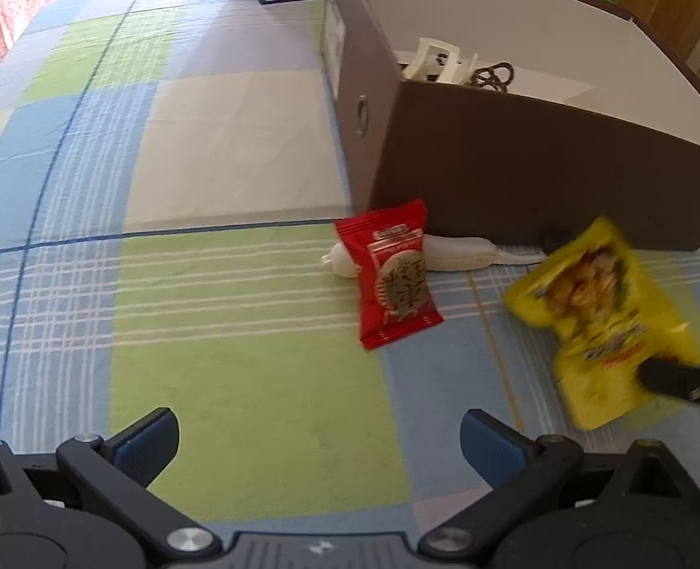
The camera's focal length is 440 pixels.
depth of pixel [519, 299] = 0.241 metres
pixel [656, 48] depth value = 0.331 metres
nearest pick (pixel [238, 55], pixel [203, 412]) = Pixel [203, 412]
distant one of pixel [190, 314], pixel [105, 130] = Pixel [105, 130]
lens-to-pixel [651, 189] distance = 0.242 metres
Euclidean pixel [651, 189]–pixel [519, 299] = 0.128 metres
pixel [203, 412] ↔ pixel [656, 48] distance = 0.522 metres
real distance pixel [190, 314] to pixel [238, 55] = 0.268 metres
